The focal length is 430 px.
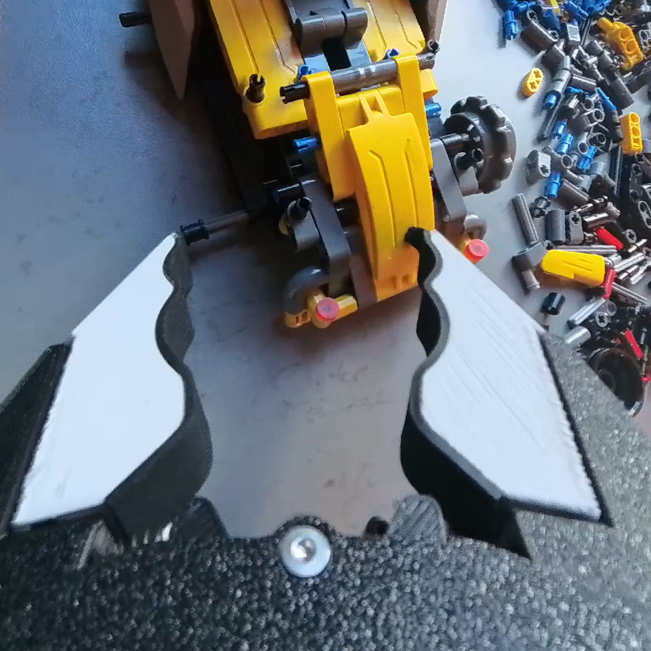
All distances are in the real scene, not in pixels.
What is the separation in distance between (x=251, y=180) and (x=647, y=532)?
5.49 inches

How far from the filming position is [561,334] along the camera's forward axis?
21.0 centimetres

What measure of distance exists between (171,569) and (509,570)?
0.129ft

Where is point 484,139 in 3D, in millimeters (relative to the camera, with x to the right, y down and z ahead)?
(60, -71, 156)

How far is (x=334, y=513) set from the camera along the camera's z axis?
16.6cm

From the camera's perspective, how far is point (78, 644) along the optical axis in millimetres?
47

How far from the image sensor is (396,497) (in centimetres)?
17.5

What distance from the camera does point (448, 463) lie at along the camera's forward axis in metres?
0.071

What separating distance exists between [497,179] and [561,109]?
0.088 m

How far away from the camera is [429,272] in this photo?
0.126 m

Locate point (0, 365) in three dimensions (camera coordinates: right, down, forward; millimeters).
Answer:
(-100, 11, 131)

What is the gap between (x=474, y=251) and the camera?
160 mm

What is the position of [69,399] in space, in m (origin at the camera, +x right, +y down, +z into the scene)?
(-0.045, 0.012, 0.076)

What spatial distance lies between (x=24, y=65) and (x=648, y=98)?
0.319 metres

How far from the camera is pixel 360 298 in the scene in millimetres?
151

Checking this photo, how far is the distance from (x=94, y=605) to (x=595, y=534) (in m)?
0.063

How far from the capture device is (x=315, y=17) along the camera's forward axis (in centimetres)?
12.9
